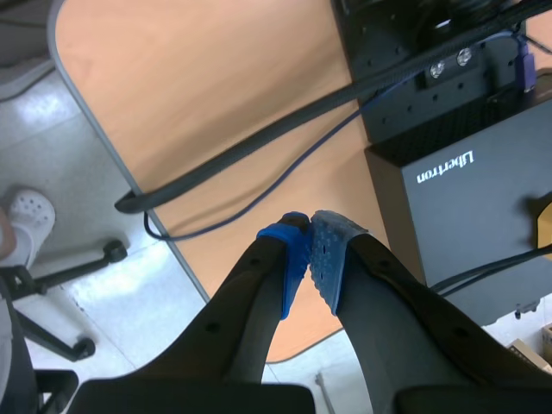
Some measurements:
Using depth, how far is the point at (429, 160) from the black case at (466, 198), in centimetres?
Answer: Estimated: 6.3cm.
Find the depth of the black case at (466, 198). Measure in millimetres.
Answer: The depth is 328mm.
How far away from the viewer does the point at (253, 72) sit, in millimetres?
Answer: About 317mm.
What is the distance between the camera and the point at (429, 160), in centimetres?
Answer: 30.4cm.
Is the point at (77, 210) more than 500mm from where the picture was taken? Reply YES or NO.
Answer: YES
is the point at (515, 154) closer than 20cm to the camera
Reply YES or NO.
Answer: NO
